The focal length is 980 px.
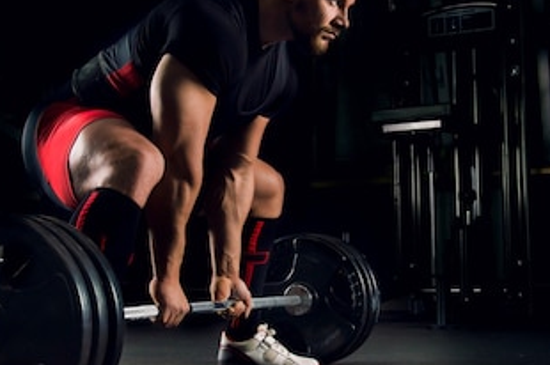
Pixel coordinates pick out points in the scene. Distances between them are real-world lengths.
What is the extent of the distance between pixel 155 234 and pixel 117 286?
43 centimetres

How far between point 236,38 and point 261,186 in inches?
23.2

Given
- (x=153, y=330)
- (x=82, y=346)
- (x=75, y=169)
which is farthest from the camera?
(x=153, y=330)

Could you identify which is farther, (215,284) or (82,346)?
(215,284)

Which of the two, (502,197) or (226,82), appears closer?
(226,82)

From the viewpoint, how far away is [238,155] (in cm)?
232

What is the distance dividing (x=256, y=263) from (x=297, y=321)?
28cm

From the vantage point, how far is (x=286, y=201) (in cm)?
560

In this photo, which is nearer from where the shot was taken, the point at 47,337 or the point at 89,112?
the point at 47,337

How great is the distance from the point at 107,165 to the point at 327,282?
3.36ft

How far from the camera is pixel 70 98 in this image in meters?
2.13

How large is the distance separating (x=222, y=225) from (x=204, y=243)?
357 centimetres

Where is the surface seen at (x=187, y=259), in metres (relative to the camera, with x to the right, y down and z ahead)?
(-0.52, 0.46, 5.82)

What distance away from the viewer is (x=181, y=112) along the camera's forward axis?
185 cm

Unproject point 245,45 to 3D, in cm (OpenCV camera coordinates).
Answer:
(-6, -28, 201)

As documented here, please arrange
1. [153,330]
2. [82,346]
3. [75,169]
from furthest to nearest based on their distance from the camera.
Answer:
1. [153,330]
2. [75,169]
3. [82,346]

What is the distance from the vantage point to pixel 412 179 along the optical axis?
4.82 m

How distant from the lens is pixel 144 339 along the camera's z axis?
3.94 metres

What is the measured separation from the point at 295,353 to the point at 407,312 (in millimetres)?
2422

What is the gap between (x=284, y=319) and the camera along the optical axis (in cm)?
272

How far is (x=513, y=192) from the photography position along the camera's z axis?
4.46 m

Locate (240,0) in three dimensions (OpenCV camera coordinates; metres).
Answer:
(-0.07, -0.39, 2.09)

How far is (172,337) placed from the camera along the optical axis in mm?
4014
